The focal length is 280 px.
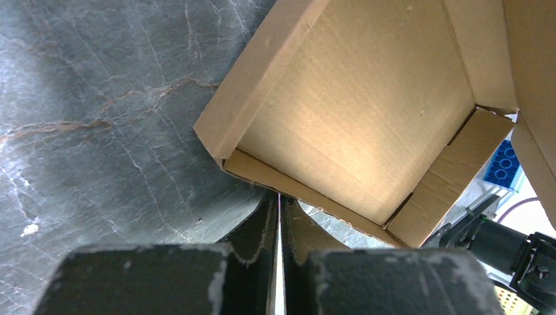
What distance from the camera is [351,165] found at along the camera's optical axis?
0.180m

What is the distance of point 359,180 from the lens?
191 millimetres

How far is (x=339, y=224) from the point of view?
20.3 cm

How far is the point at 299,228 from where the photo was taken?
0.299 feet

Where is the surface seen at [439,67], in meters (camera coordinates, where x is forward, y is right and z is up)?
(0.188, 0.105, 0.060)

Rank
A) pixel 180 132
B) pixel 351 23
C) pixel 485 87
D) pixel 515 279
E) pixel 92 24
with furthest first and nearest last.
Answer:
pixel 515 279, pixel 485 87, pixel 351 23, pixel 180 132, pixel 92 24

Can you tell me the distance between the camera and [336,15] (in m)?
0.128

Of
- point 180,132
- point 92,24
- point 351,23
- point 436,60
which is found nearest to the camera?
point 92,24

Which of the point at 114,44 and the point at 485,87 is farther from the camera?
the point at 485,87

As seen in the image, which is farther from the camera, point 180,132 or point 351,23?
point 351,23

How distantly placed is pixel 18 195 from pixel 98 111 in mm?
34

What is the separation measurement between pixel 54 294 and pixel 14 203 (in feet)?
0.262

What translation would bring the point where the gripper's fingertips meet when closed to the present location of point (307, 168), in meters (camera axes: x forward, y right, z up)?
(0.009, 0.016, 0.013)

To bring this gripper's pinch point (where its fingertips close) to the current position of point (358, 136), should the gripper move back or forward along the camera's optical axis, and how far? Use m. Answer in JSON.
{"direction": "forward", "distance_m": 0.023}

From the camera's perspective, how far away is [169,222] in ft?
0.394

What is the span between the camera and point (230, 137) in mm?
97

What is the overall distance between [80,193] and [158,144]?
0.099 ft

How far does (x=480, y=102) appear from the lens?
0.760ft

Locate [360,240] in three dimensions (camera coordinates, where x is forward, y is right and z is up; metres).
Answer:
(0.232, 0.064, -0.067)

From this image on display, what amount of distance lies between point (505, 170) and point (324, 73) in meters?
0.386

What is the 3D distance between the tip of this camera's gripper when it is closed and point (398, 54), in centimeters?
10.5

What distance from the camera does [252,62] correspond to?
0.338 feet

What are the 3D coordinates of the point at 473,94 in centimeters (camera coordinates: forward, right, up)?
(22.7, 15.5, 5.1)

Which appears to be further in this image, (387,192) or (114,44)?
(387,192)

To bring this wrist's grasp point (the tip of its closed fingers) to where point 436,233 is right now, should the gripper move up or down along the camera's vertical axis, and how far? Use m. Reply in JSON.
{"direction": "down", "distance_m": 0.075}

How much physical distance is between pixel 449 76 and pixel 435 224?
112 millimetres

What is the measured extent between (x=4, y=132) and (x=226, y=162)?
6.6 cm
